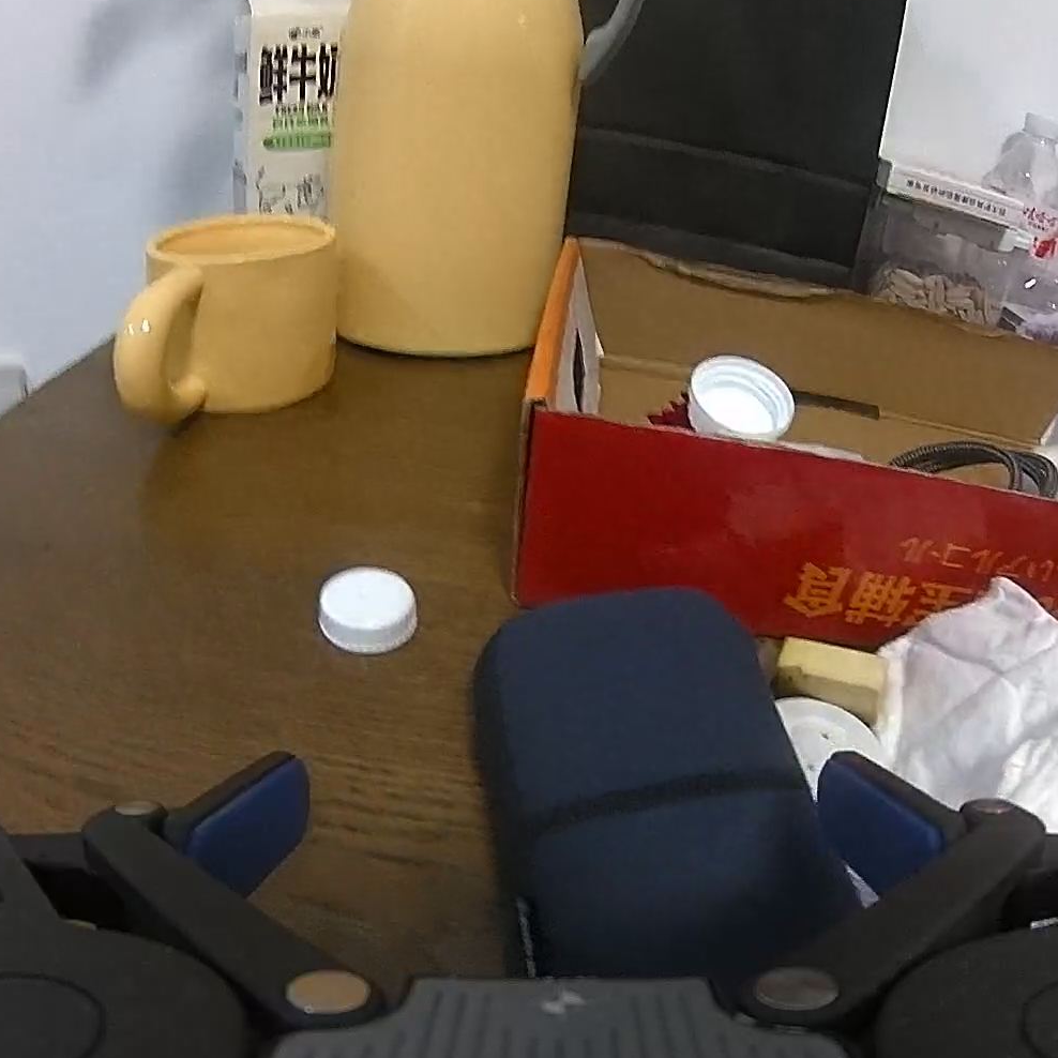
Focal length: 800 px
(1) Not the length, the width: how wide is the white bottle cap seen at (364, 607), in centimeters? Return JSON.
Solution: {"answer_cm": 2.9}
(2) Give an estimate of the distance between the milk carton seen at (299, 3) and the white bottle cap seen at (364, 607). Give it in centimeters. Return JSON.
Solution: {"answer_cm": 41.9}
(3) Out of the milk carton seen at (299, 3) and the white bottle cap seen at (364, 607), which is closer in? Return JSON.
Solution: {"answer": "white bottle cap"}
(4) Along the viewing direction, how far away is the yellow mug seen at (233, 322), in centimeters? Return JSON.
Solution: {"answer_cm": 32.0}
